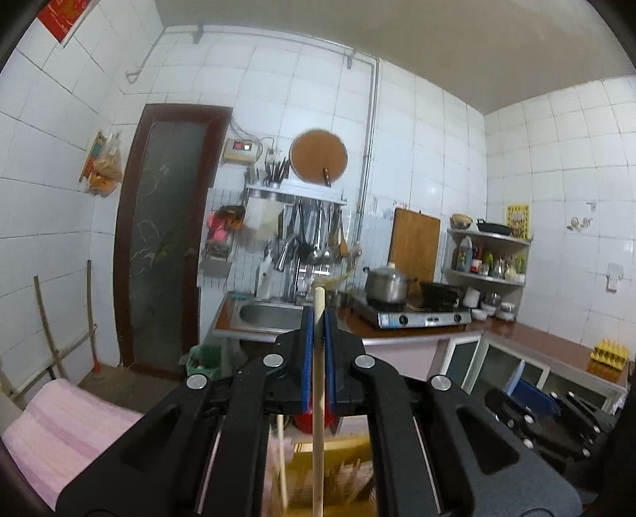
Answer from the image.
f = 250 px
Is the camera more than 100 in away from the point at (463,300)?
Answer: No.
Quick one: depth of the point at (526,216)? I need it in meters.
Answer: About 1.459 m.
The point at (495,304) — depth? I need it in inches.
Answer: About 61.6 in.
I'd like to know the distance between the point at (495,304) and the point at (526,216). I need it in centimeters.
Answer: About 77.4 cm.
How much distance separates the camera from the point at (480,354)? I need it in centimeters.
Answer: About 120.5 cm.
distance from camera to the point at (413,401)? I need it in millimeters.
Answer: About 65 mm.
